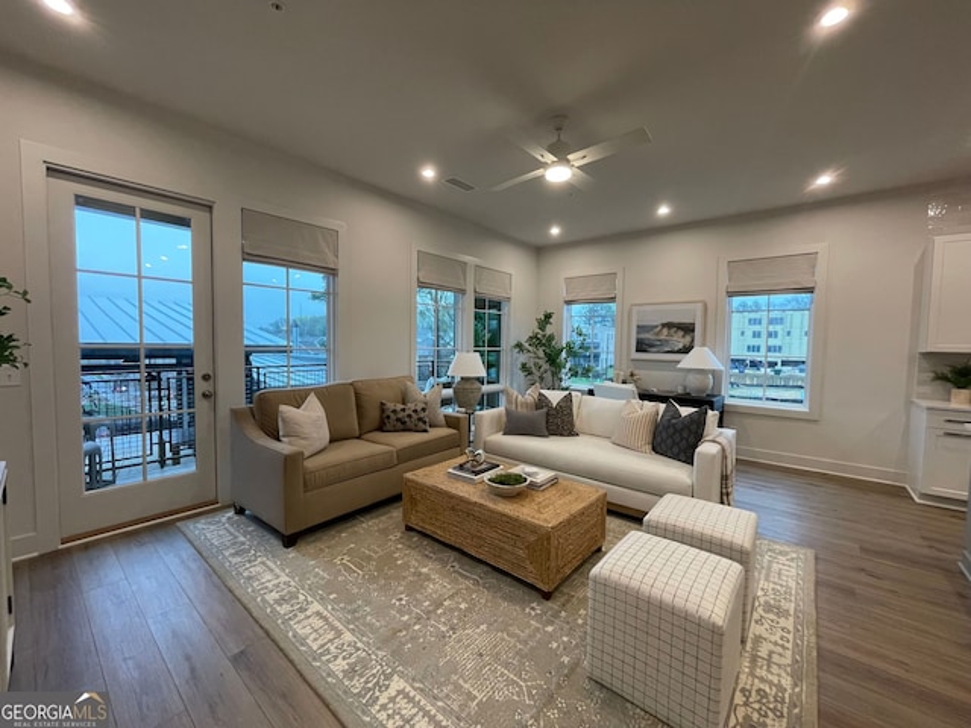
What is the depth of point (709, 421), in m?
2.980
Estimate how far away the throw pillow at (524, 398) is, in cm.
385.9
